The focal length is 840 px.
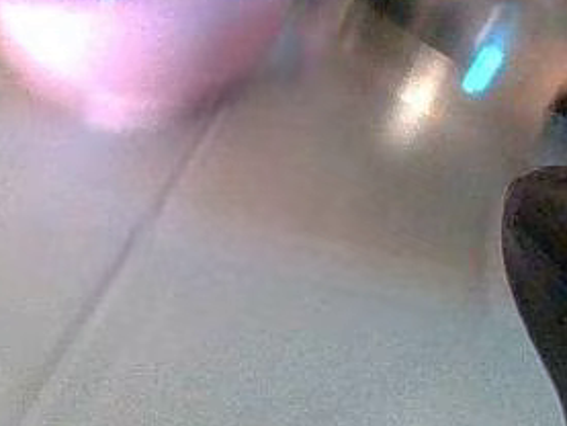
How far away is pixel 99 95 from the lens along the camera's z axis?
0.339 meters

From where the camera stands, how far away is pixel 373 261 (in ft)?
0.857

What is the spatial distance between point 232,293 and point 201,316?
13 millimetres

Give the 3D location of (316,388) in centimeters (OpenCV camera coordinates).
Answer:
(0.7, 4.3, 21.3)

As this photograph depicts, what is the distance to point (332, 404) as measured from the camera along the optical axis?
0.683 feet

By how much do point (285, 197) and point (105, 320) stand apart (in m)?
0.086

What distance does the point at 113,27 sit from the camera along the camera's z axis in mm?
302

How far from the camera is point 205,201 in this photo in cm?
29.3

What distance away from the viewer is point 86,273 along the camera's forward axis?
0.838 ft

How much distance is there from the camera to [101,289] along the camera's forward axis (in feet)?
0.814

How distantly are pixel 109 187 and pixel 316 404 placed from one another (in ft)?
0.428

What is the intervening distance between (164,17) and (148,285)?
107 millimetres

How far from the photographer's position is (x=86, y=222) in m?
0.282

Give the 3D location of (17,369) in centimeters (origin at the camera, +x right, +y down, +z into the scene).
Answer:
(-7.0, 4.1, 21.7)

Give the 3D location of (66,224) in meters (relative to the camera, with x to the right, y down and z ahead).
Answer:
(-0.075, 0.004, 0.281)

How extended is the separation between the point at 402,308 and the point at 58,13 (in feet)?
0.548

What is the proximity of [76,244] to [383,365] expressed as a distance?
109 millimetres

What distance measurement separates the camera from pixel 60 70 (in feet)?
1.081
